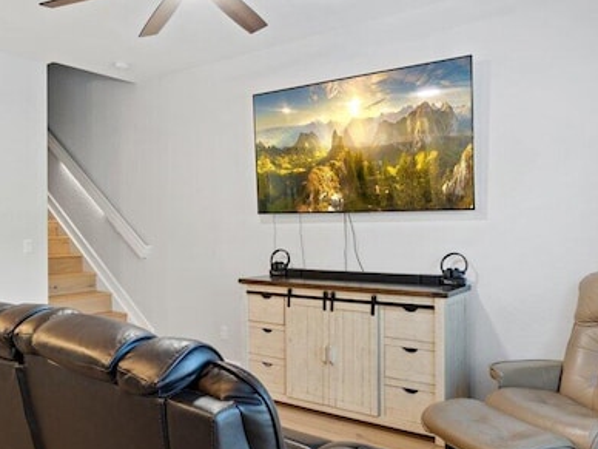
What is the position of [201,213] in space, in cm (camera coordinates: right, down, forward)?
(-91, -10, 479)

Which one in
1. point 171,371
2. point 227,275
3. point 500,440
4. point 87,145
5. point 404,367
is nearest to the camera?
point 171,371

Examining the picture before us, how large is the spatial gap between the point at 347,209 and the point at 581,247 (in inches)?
59.4

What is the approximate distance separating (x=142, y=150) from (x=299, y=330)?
8.75 ft

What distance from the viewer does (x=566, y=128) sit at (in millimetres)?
3224

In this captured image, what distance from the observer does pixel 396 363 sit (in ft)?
10.8

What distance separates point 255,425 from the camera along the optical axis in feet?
3.60

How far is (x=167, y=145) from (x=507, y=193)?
3.10 m

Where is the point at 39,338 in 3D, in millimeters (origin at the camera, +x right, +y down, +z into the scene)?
(-726, 319, 1409)

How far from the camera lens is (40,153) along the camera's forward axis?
14.7 ft

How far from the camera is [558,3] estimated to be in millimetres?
3241

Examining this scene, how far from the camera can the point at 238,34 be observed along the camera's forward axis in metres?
4.00

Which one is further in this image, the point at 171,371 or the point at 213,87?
the point at 213,87

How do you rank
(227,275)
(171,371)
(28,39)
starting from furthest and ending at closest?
(227,275)
(28,39)
(171,371)

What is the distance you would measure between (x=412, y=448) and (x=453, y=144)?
1.89 metres

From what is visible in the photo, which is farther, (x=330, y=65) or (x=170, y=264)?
(x=170, y=264)

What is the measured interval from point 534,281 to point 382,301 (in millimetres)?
911

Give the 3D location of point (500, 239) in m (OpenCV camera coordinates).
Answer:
(1.26, 0.10, 3.43)

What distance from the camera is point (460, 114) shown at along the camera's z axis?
3464 mm

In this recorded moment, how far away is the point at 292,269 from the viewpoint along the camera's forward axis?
4.24 metres

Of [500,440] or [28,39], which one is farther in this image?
[28,39]

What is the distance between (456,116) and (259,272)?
6.54ft

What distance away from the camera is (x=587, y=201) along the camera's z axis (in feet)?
10.4
